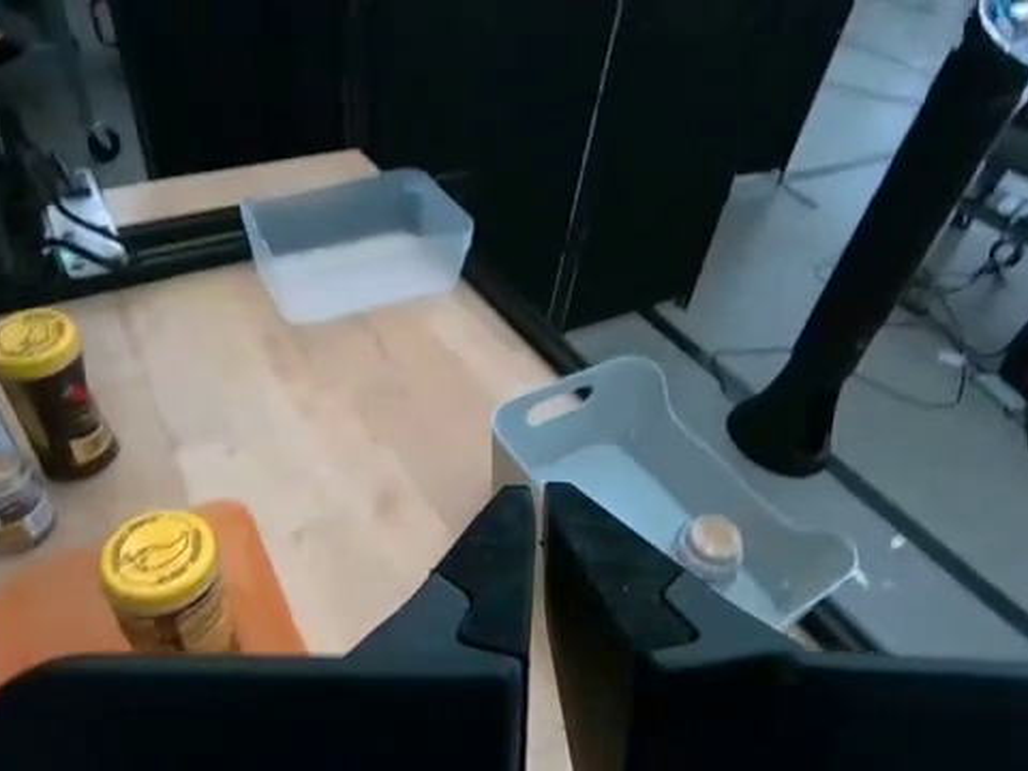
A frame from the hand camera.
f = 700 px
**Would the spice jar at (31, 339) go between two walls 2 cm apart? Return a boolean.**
False

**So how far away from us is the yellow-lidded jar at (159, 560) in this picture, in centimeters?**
About 30.1 cm.

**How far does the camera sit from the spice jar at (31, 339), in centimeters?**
Somewhere near 39.8 cm.

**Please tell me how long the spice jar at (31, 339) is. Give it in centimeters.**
11.3 cm.

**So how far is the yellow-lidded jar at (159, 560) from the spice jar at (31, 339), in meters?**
That's roughly 0.184 m.

